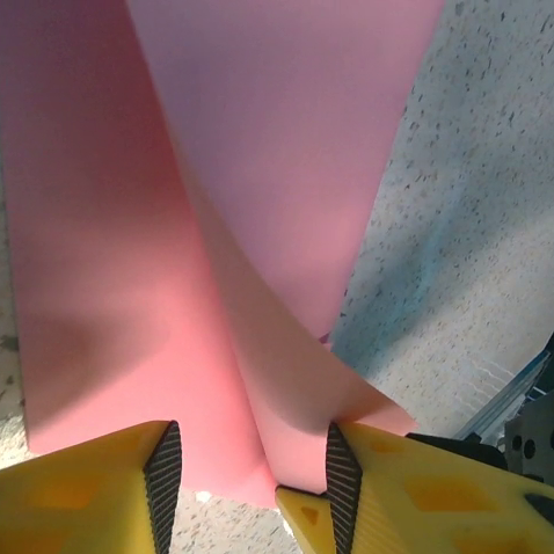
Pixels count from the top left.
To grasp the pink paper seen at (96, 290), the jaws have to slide left.
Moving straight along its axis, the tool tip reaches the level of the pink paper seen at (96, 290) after 0.9 cm.
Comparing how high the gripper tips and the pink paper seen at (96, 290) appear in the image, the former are lower.
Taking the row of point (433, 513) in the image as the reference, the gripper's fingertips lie above it.
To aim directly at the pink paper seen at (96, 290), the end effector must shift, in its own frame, up.
